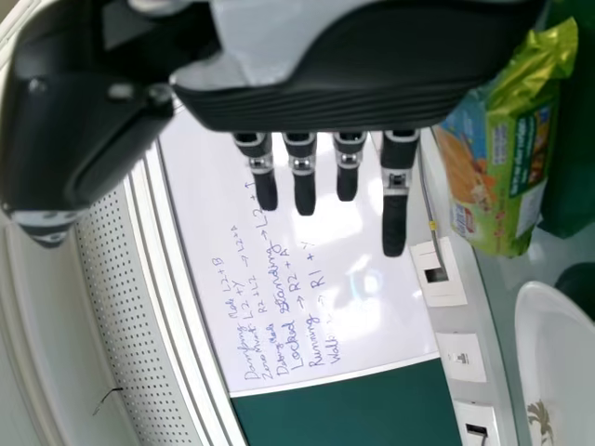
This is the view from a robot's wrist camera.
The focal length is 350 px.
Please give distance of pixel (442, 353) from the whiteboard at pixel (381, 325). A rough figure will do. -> 12 centimeters
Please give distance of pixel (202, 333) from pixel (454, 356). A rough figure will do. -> 51 centimeters
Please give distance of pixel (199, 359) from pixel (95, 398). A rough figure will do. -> 38 centimeters
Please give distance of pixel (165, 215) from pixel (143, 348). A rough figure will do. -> 35 centimeters
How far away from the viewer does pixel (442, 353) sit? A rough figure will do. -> 57 centimeters
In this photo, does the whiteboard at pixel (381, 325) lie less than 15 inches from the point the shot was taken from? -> No
